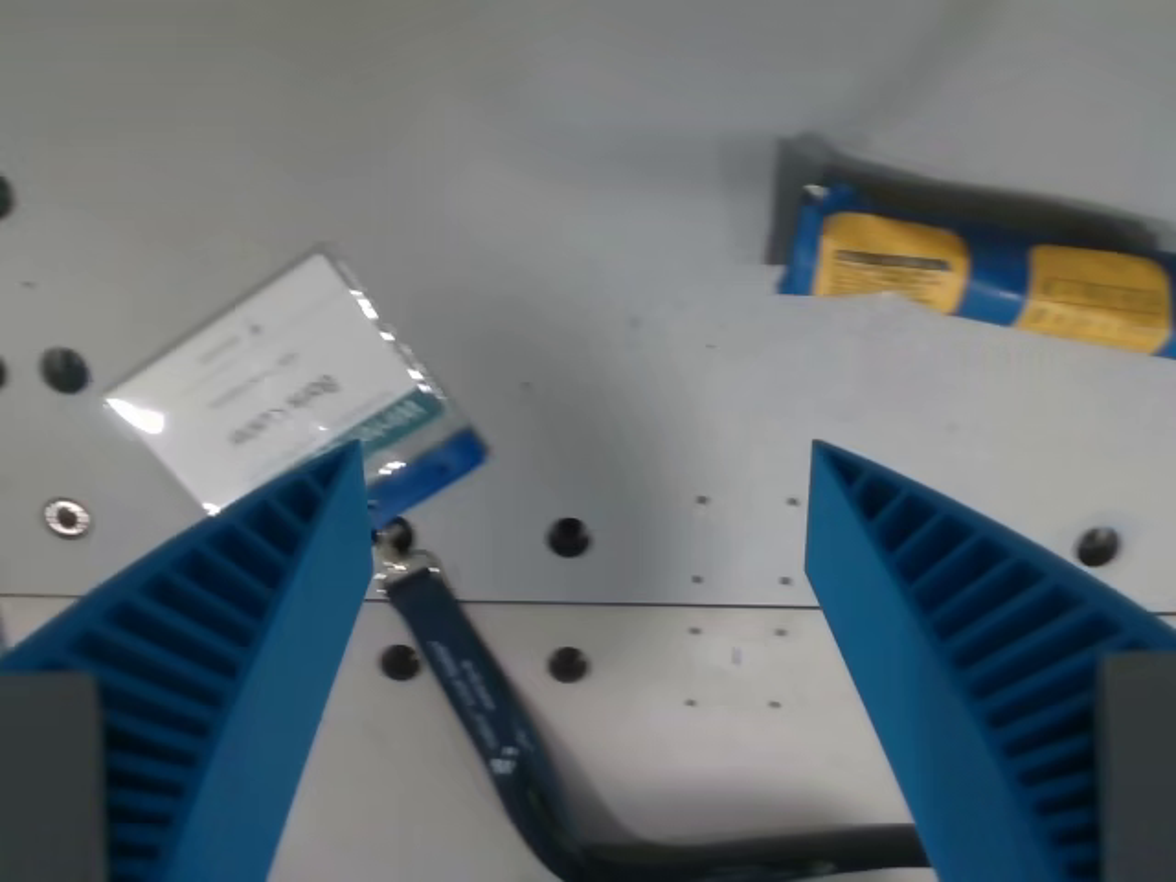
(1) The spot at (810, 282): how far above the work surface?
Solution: Its height is 2.2 centimetres.
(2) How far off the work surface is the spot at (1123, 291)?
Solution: Its height is 3.0 centimetres.
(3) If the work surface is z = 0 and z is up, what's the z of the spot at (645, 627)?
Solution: Its height is 0.0 centimetres.
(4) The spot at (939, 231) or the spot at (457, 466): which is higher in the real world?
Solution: It's the spot at (939, 231).
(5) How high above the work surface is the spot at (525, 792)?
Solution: Its height is 1.6 centimetres.
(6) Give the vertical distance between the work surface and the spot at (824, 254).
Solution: It's 2.9 centimetres up.
